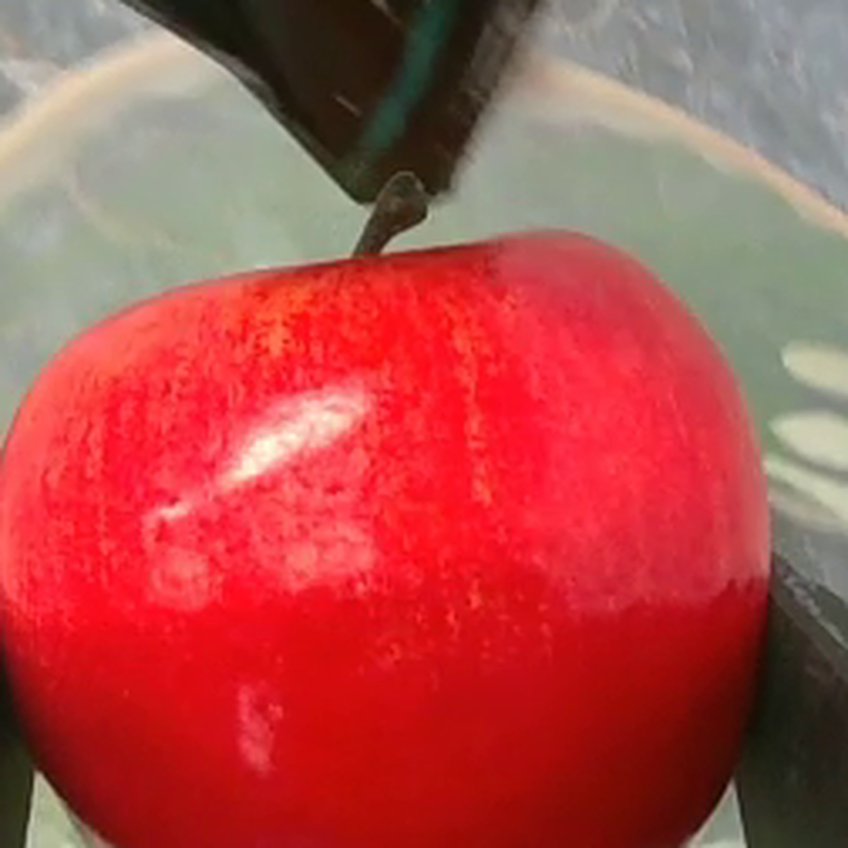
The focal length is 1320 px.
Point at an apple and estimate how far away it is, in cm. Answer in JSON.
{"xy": [385, 543], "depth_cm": 10.3}
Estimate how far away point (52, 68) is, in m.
0.432
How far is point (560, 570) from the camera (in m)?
0.106
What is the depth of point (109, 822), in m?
0.114
